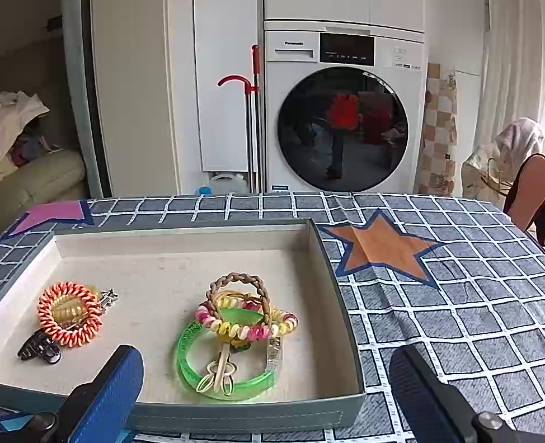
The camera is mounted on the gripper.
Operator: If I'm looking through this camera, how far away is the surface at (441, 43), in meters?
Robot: about 1.184 meters
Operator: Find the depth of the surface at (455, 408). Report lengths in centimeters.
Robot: about 6.9 centimeters
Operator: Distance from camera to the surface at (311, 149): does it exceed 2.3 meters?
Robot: no
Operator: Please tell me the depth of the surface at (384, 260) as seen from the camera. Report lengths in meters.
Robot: about 0.343 meters
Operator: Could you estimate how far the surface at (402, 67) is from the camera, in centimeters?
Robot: about 111.7 centimeters
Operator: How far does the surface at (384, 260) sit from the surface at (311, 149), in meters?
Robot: about 0.990 meters
